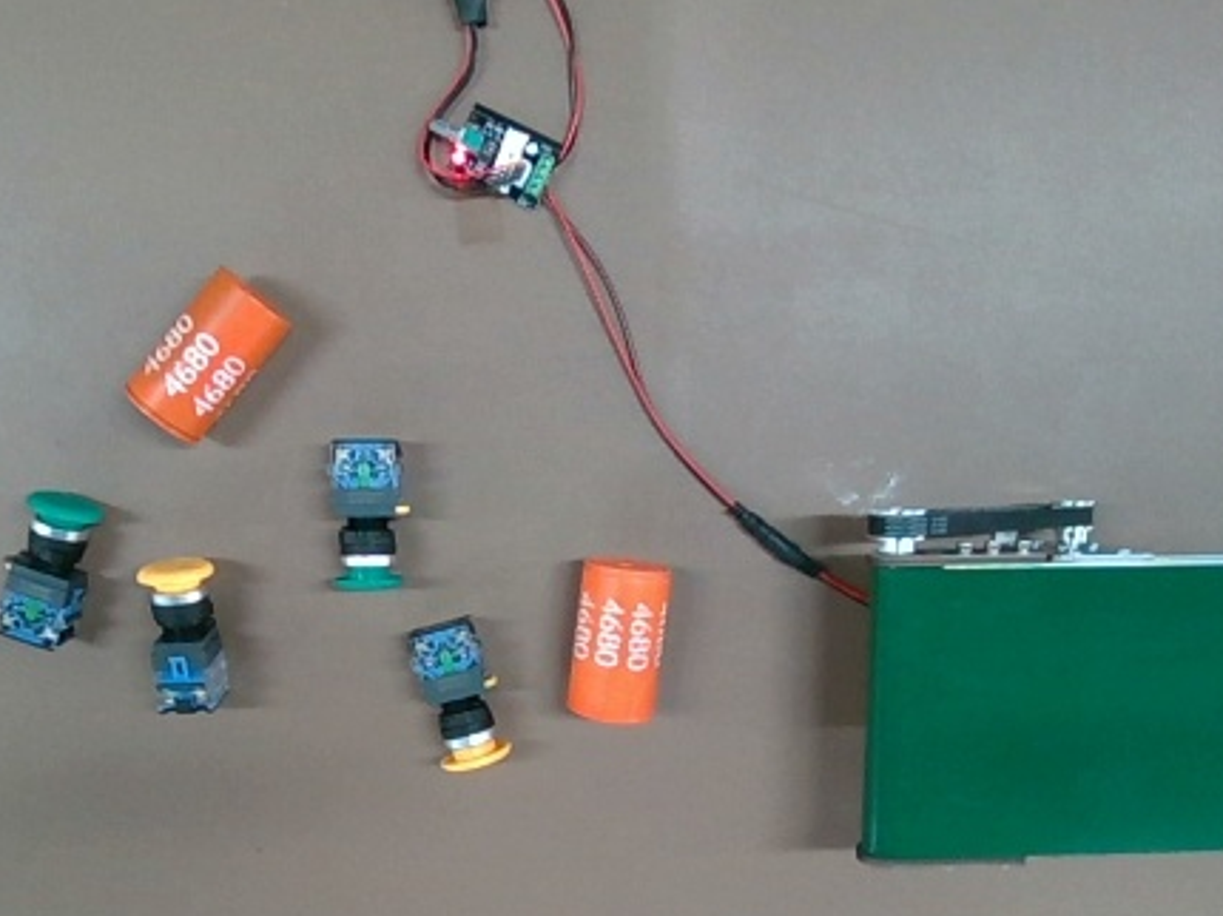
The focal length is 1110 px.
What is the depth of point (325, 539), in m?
0.60
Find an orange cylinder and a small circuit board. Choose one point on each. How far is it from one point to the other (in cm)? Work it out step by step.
Orange cylinder: at (228, 331), depth: about 53.7 cm
Small circuit board: at (501, 157), depth: about 55.4 cm
Offset across the image: about 16.2 cm
Depth offset = 55.4 - 53.7 = 1.7 cm
Distance = sqrt(offset across the image^2 + depth offset^2) = sqrt(16.2^2 + 1.7^2) = 16.3 cm
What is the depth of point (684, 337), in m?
0.58
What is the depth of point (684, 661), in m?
0.61
